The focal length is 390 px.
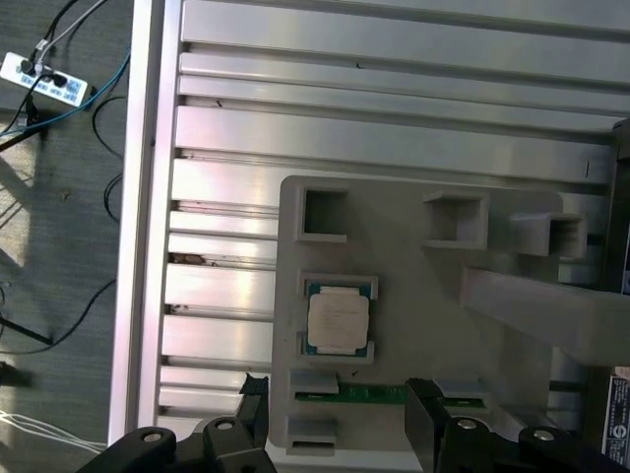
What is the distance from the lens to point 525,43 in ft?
0.976

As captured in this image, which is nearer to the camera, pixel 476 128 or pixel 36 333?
pixel 476 128

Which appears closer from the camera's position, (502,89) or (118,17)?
(502,89)

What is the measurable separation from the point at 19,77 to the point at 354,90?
1.182 meters

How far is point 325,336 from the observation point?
0.281 meters

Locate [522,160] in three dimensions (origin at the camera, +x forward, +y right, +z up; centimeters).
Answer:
(30.1, 16.2, 6.4)

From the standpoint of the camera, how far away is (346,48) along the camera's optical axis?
0.294 metres

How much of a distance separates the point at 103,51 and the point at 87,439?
1.132m

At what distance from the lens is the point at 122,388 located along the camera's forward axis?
0.298 metres

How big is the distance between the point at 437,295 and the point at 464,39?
7.74 inches

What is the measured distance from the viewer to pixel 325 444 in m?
0.279

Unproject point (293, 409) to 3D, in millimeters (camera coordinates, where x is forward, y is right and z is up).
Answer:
(296, -15, -127)

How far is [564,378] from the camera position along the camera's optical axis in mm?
309

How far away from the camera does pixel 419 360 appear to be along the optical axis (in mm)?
299

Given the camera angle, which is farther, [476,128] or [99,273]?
[99,273]

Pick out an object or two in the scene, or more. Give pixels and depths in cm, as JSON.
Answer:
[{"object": "grey fixture", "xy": [413, 286], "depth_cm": 29.6}, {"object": "white power strip", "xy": [44, 79], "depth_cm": 106.4}, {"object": "thin green board", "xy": [353, 393], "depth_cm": 28.3}, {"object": "cpu", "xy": [338, 320], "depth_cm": 28.0}, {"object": "table", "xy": [295, 128], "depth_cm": 29.5}]

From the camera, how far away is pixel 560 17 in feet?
0.977

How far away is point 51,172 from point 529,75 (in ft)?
4.000
